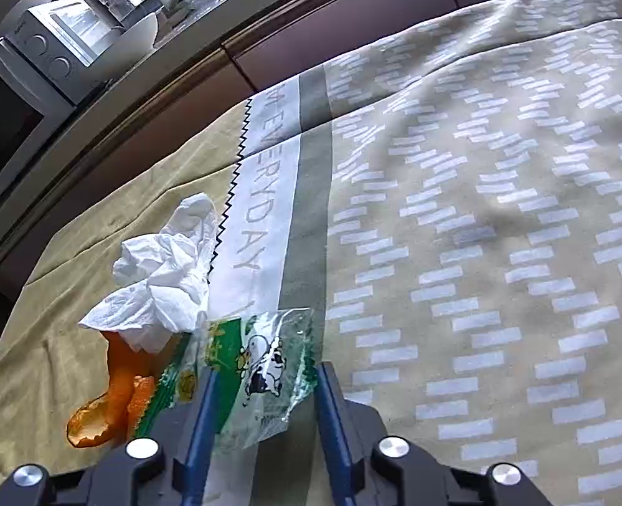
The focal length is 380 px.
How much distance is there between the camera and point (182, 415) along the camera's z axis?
9.0 centimetres

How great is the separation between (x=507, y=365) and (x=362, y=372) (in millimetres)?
48

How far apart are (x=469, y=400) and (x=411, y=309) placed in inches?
1.55

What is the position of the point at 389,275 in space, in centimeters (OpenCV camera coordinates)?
(2.9, 0.8, 14.1)

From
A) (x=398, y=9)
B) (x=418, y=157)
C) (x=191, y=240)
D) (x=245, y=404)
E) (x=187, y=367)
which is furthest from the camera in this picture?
(x=398, y=9)

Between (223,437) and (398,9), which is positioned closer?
(223,437)

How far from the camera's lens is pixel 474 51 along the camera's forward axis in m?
0.195

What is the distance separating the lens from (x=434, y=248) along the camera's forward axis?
138 millimetres

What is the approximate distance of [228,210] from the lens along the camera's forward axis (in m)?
0.229

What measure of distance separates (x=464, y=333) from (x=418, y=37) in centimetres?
20.8

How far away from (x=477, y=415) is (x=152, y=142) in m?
0.562

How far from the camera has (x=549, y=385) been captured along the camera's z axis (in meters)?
0.088

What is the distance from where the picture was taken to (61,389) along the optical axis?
0.203 m

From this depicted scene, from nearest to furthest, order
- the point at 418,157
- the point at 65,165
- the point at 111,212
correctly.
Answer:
1. the point at 418,157
2. the point at 111,212
3. the point at 65,165

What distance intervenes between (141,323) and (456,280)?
132mm

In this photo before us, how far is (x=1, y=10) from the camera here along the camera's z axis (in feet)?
2.132

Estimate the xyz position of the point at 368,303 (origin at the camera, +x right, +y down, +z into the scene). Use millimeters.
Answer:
(21, 18, 138)

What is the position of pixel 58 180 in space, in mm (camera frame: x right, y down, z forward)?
(-415, -132, 532)

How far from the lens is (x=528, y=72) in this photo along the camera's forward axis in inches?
6.60

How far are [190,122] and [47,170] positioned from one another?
25.7 cm

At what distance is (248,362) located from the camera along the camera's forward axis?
120mm

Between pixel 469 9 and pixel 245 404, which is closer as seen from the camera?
pixel 245 404

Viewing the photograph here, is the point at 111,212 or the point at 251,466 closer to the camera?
the point at 251,466
